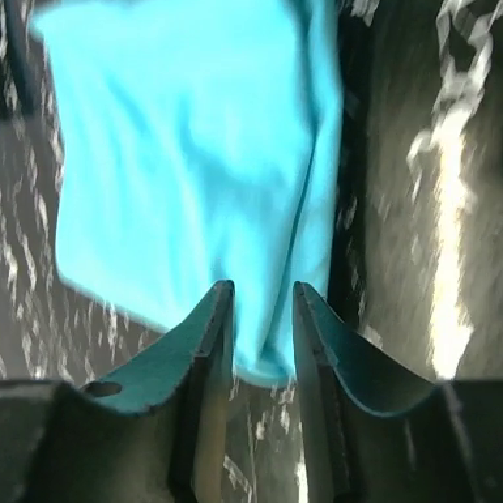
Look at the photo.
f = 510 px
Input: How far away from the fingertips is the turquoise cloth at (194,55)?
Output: About 127 mm.
